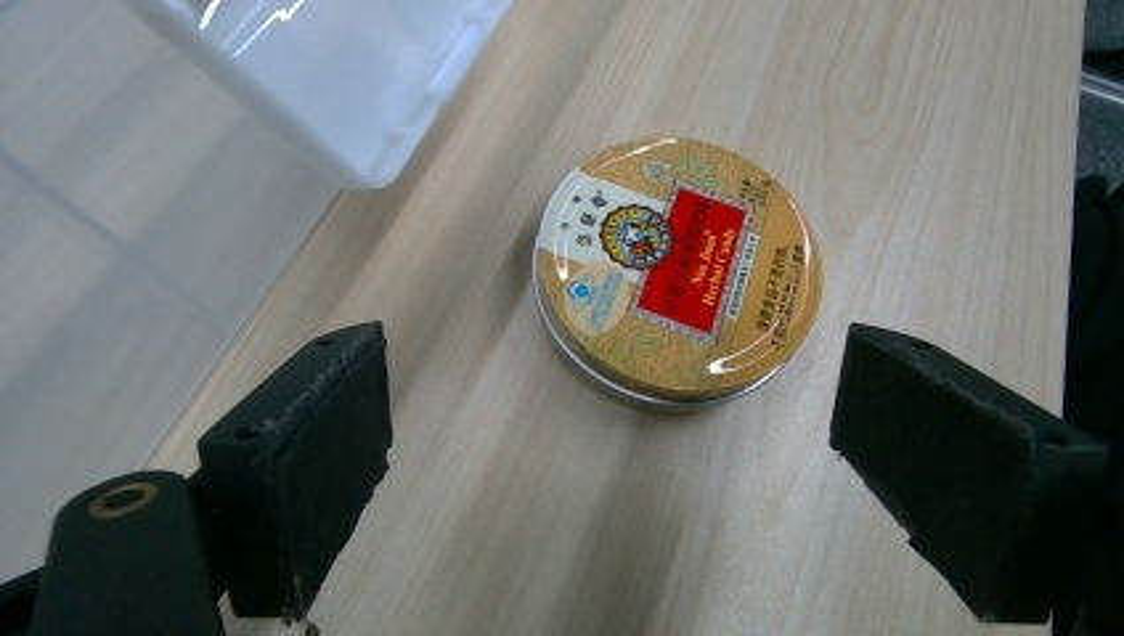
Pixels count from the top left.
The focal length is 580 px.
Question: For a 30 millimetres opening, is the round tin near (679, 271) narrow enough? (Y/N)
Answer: N

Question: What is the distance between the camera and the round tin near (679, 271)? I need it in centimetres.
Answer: 13.8 centimetres from the camera.

